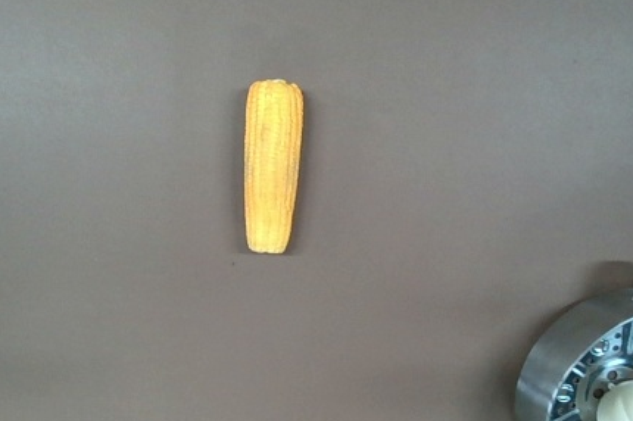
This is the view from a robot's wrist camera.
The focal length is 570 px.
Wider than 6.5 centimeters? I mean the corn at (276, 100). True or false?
False

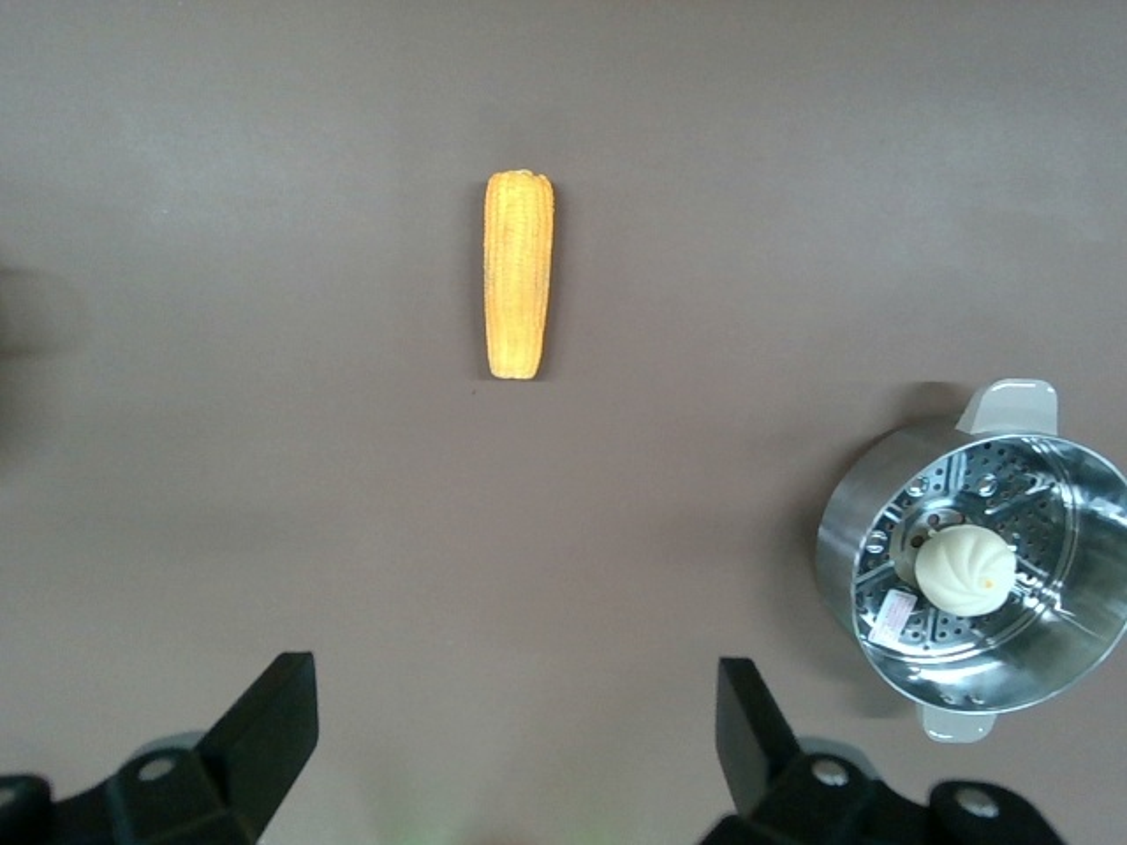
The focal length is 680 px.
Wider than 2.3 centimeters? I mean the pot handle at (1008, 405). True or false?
True

